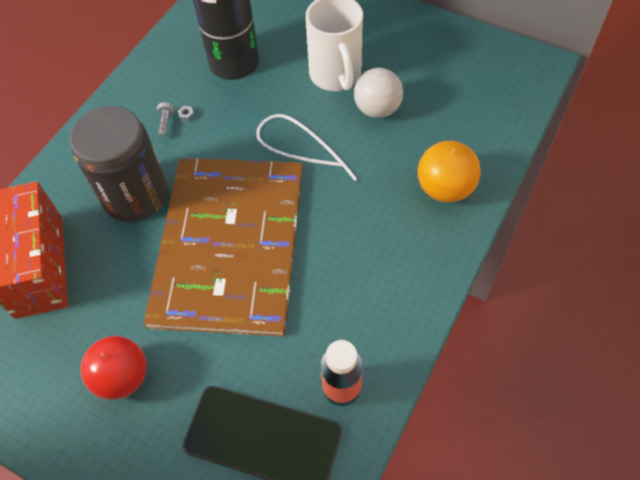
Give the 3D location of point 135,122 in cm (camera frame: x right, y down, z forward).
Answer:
(-21.5, -13.7, 79.2)

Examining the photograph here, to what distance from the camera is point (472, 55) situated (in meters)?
1.007

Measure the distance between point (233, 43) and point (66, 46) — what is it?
158.2cm

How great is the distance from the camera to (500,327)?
173.4 centimetres

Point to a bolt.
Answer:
(164, 114)

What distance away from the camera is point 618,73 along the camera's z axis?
214.7cm

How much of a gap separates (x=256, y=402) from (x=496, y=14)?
688 millimetres

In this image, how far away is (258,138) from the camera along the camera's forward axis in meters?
0.939

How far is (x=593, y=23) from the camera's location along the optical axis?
3.177ft

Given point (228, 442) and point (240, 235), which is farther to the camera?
point (240, 235)

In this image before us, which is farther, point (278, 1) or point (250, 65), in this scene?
point (278, 1)

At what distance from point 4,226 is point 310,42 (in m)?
0.456

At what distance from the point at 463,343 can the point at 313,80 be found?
0.954 meters

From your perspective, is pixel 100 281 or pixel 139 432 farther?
pixel 100 281

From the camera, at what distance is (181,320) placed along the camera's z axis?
796 millimetres

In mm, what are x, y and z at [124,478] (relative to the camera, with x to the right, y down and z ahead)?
(-207, 253, 721)

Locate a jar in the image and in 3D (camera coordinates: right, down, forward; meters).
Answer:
(119, 163), at (-0.230, -0.088, 0.779)

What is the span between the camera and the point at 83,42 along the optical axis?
229.5cm

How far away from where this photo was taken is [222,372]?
0.776 m
